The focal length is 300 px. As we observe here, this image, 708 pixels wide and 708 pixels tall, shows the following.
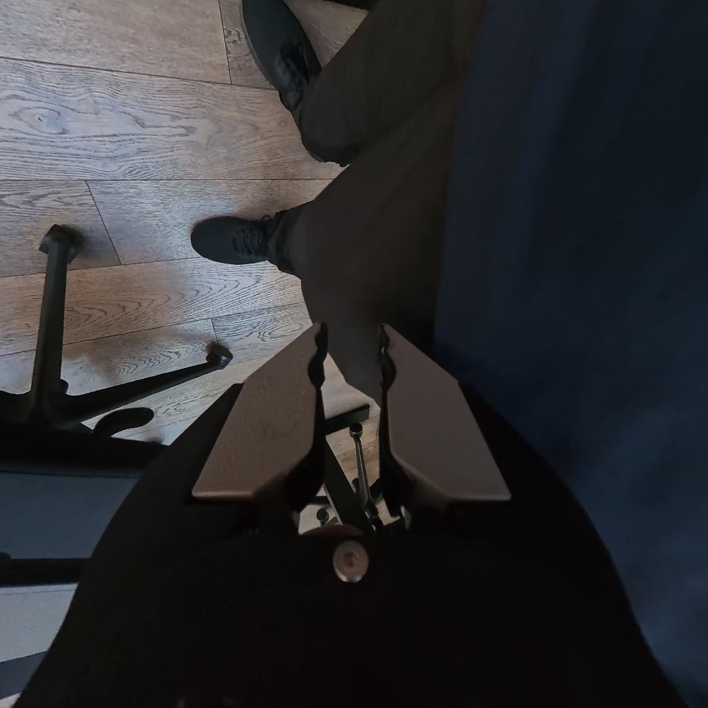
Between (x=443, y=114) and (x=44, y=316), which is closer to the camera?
(x=443, y=114)

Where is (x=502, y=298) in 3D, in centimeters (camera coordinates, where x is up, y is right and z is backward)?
(2.0, 5.3, -10.7)

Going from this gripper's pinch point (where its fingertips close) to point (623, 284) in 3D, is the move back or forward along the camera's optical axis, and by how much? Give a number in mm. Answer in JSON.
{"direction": "back", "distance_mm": 70}

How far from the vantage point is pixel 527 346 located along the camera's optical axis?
0.10m

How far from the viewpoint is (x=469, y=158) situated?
11.3cm

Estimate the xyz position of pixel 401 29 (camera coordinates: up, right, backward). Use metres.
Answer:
(0.265, 0.039, -0.243)

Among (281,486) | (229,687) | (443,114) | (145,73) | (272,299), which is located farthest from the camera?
(272,299)

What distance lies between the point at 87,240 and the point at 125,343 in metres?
0.25

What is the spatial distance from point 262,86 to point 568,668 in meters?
0.86

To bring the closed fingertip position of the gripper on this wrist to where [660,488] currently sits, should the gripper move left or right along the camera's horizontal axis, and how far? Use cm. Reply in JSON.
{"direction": "right", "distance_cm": 8.5}

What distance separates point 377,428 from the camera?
148.3cm

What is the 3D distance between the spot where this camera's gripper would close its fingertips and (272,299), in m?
0.78

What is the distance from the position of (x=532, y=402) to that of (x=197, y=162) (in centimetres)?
79.1

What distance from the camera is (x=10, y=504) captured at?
295mm

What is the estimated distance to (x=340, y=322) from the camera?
211 millimetres

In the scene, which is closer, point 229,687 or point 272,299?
point 229,687

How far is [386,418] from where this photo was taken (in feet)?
0.27

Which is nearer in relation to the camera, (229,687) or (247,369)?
(229,687)

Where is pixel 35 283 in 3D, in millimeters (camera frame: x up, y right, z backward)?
(147, -664, -620)

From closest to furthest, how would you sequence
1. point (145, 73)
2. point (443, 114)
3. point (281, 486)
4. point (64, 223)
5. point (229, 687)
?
point (229, 687)
point (281, 486)
point (443, 114)
point (145, 73)
point (64, 223)

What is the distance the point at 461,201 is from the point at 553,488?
106 millimetres

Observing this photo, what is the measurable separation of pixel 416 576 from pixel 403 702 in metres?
0.01

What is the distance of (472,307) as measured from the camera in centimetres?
11.5

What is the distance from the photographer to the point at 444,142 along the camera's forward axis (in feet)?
0.48

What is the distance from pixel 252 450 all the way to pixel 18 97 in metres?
0.81

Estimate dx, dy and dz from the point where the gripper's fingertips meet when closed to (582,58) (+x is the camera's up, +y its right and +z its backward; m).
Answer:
(0.067, 0.064, 0.070)

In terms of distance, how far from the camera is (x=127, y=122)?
0.56 meters
